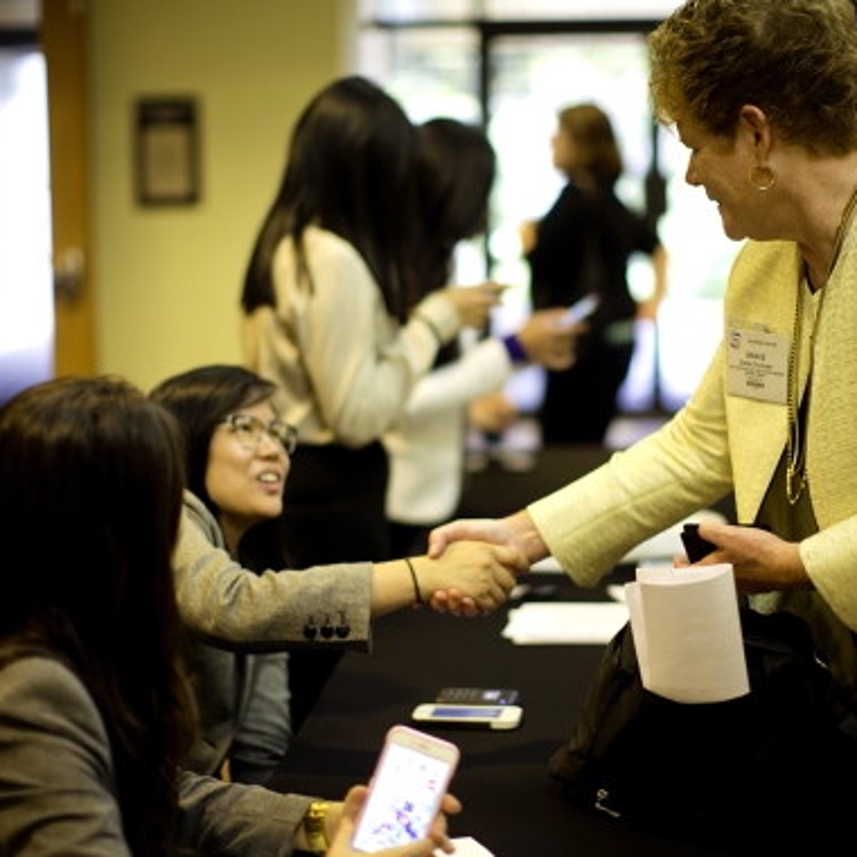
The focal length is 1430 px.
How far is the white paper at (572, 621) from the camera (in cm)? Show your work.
Edge pixels: (506, 624), (626, 623)
Physical size parallel to the image plane ≈ 22.1 cm
Size in pixels = sqrt((626 - 506)^2 + (624 - 623)^2) = 120 px
Depth = focal length * physical size / size in pixels = 1430 * 22.1 / 120 = 263.4 cm
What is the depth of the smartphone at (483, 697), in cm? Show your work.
Edge pixels: (437, 694), (520, 697)
Physical size parallel to the image plane ≈ 12.4 cm
Size in pixels = sqrt((520 - 437)^2 + (697 - 694)^2) = 83 px
Depth = focal length * physical size / size in pixels = 1430 * 12.4 / 83 = 213.6 cm
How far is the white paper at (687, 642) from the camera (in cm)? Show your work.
Edge pixels: (687, 566), (687, 704)
Physical size parallel to the image plane ≈ 15.0 cm
Size in pixels = 704 - 566 = 138 px
Depth = focal length * physical size / size in pixels = 1430 * 15.0 / 138 = 155.4 cm
